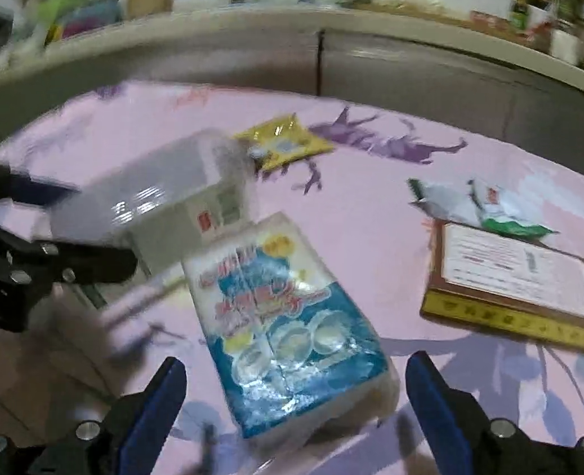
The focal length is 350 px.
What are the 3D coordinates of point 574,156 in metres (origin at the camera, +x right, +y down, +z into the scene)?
(0.595, -0.192, 0.545)

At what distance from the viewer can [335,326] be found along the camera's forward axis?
0.125 metres

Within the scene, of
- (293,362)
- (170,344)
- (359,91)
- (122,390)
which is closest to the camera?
(293,362)

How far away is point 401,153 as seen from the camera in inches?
12.59

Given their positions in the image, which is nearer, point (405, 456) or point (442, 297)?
point (405, 456)

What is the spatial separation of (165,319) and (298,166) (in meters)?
0.176

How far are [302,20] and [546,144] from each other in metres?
0.531

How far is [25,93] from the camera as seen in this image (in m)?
0.710

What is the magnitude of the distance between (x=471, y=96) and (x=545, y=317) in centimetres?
55.0

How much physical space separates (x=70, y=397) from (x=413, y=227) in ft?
0.776

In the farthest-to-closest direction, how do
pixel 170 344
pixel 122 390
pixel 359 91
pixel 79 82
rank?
pixel 79 82 → pixel 359 91 → pixel 170 344 → pixel 122 390

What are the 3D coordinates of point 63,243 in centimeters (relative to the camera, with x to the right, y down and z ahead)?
(-9.4, 0.0, 12.2)

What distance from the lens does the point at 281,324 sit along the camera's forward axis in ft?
0.417

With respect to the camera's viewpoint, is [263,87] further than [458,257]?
Yes

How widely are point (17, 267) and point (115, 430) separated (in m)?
0.069

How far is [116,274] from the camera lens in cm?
13.7

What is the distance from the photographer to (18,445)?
0.114 m

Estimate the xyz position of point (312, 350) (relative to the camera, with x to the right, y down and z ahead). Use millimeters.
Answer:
(7, 40, 119)

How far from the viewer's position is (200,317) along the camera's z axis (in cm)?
13.3

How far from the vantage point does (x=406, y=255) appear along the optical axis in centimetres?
20.9

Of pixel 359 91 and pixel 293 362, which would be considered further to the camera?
pixel 359 91

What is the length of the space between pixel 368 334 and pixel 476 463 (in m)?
0.067

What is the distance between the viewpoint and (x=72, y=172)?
0.329 meters
